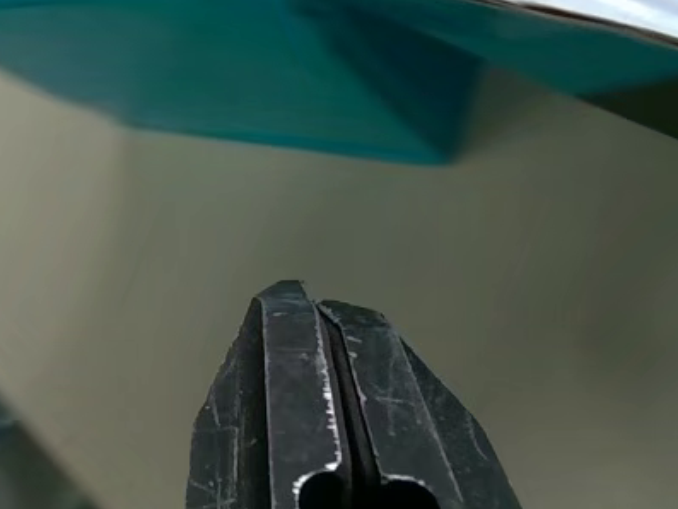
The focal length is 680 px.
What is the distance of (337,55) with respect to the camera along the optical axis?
0.358 ft

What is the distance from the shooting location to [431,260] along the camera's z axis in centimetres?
14.7

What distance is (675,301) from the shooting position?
0.123 m

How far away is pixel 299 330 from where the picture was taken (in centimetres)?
7.4

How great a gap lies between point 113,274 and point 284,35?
11.6cm

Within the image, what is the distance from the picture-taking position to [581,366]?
0.127m

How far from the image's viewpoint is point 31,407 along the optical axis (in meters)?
0.202

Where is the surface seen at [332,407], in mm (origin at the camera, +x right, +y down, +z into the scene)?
(-1, 15, 65)

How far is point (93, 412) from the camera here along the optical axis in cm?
18.8

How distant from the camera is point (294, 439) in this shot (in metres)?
0.061

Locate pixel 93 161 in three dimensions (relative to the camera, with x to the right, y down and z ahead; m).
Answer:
(-0.079, -0.030, 0.210)

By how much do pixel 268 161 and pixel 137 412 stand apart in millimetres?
78

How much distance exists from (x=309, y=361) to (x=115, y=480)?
135mm

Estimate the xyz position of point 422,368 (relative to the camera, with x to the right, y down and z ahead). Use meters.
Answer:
(0.009, 0.013, 0.076)

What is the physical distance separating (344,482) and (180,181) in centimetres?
14.4

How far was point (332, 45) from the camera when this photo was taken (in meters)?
0.106
